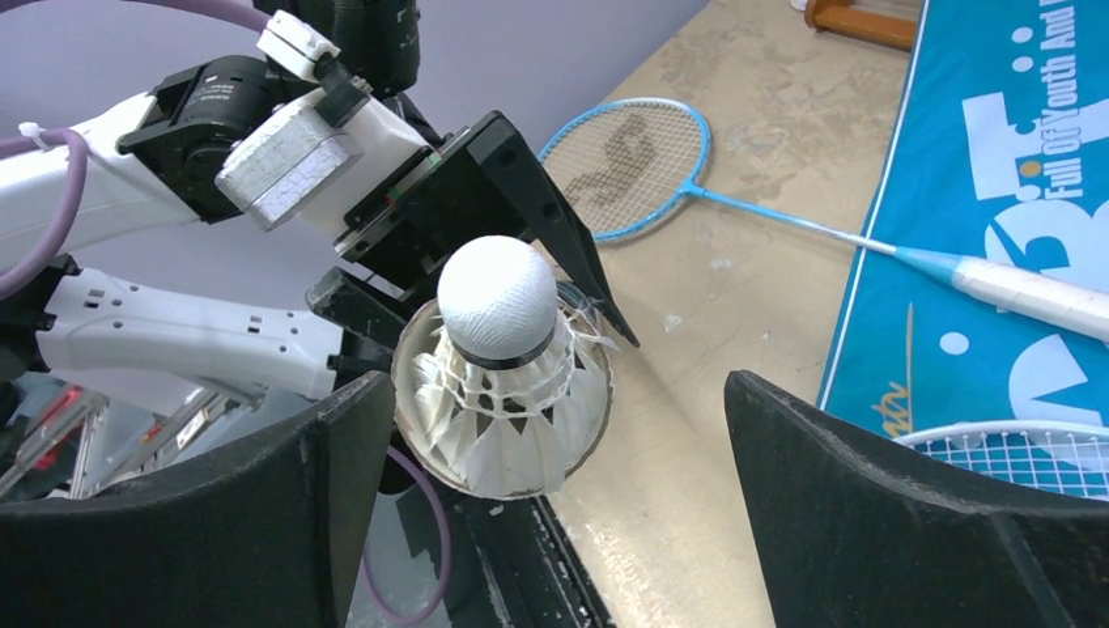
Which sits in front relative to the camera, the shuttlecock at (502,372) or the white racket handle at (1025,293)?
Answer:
The shuttlecock sits closer.
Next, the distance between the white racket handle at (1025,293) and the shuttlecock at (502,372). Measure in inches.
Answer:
Somewhere around 14.5 in.
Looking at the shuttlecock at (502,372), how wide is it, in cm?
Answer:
It's about 6.5 cm across.
